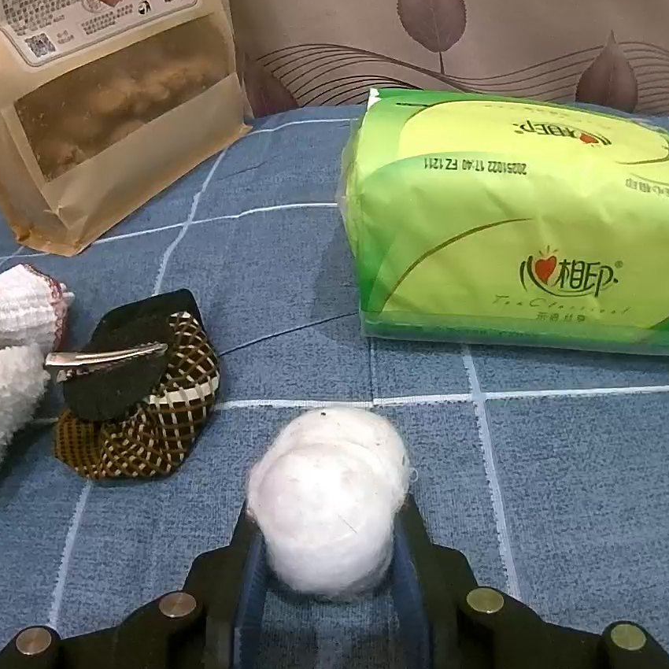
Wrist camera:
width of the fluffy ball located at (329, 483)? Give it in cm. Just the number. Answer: 3.4
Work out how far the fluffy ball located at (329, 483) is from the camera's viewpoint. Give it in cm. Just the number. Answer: 10.2
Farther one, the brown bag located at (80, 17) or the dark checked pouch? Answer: brown bag
